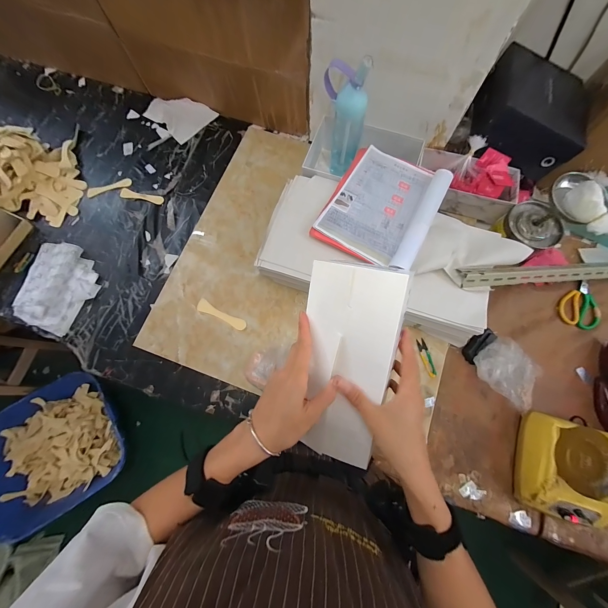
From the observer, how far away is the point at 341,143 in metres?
0.772

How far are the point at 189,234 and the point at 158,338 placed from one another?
1.098ft

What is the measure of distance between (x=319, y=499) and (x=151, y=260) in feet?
2.560

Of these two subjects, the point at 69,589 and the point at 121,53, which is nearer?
the point at 69,589

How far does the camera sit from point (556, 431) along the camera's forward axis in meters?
0.603

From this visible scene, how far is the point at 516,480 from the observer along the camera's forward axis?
63.8 centimetres

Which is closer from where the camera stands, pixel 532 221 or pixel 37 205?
pixel 532 221

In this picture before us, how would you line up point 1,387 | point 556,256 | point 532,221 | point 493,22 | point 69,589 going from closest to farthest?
1. point 69,589
2. point 493,22
3. point 532,221
4. point 556,256
5. point 1,387

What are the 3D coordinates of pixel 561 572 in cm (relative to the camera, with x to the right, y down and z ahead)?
(103.2, 107.5, 107.0)

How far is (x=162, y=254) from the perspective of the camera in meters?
0.826

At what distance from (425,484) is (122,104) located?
141.2 cm

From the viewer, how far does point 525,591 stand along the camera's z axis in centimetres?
115.2

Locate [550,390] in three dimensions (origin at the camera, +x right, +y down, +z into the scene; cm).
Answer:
(64.5, 22.7, 70.0)

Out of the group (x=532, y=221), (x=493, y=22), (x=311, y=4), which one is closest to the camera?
(x=493, y=22)

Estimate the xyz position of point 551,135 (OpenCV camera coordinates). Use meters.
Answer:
(0.632, -0.431, 0.682)

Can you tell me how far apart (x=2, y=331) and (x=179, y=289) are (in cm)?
90.1

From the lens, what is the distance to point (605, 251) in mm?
811

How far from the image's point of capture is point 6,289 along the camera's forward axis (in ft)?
2.628

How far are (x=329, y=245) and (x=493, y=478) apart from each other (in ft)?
2.252

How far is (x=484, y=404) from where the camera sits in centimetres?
68.6

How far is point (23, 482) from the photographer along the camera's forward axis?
125.3cm

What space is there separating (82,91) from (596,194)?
1.625m

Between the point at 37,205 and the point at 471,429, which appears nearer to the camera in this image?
the point at 471,429
